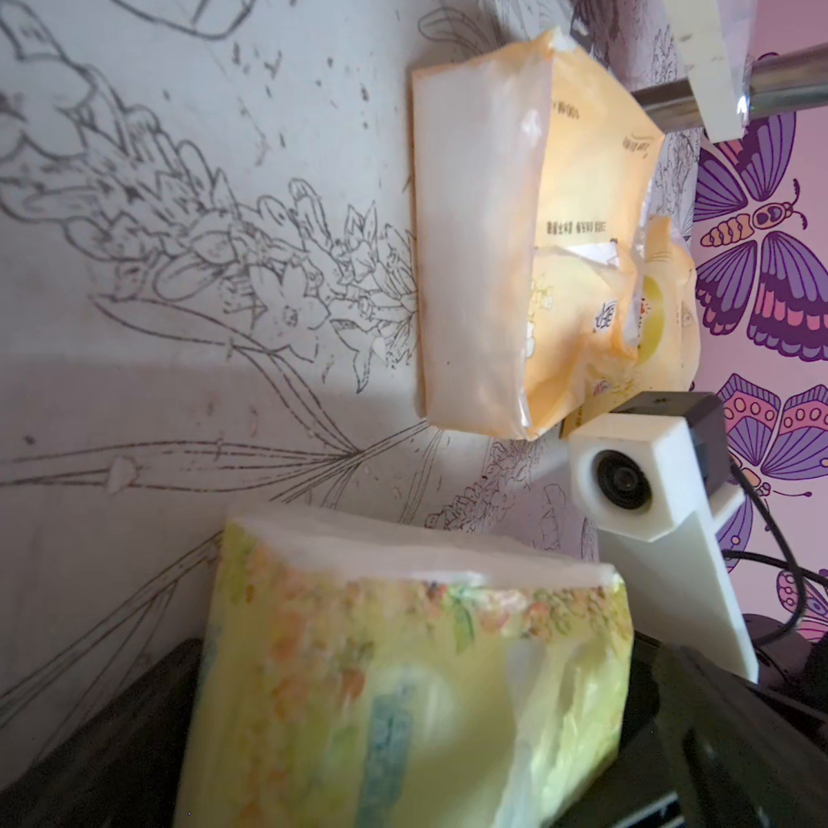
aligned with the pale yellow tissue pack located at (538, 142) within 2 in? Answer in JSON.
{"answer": false}
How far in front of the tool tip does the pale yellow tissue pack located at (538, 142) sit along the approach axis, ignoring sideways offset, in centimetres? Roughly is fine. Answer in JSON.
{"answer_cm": 6}
